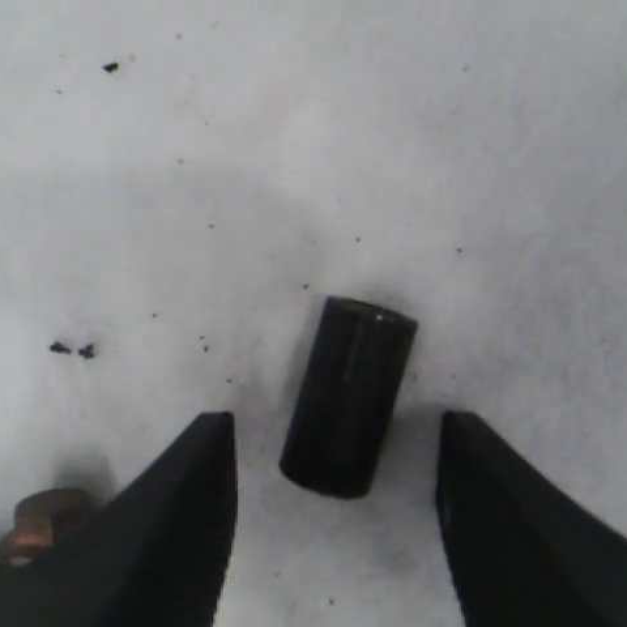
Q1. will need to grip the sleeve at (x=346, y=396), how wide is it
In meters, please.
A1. 0.017 meters.

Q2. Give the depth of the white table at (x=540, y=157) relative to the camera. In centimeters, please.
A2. 11.9 centimeters.

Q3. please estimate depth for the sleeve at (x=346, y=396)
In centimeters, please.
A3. 11.2 centimeters.

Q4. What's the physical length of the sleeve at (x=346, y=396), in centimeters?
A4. 3.4 centimeters.

